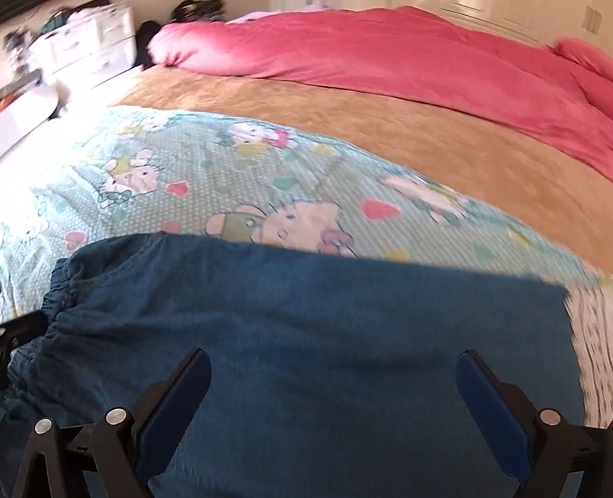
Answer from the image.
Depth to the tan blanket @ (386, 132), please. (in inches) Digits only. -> 15.5
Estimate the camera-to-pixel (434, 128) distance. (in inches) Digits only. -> 16.4
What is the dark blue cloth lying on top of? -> It is lying on a pale fabric printed with cartoon characters and hearts.
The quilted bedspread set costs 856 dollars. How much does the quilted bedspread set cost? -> The quilted bedspread set costs 856 dollars.
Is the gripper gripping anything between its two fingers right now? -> No, its fingers are wide apart with nothing clamped between them, in front of some dark blue fabric.
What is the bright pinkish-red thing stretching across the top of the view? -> It looks like a long piece of pinkish-red fabric, such as a bedspread or cover.
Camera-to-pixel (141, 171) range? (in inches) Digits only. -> 13.4
